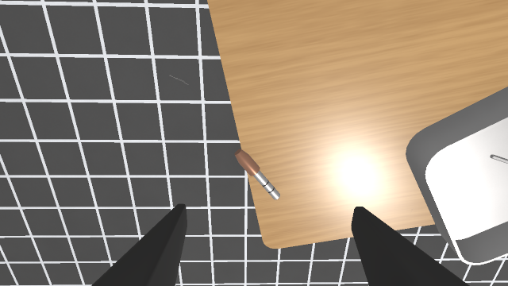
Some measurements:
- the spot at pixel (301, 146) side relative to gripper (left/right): right
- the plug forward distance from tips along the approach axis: 91 millimeters
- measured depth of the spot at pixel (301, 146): 227 millimeters
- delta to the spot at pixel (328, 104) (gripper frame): right by 45 millimeters / up by 16 millimeters / forward by 100 millimeters
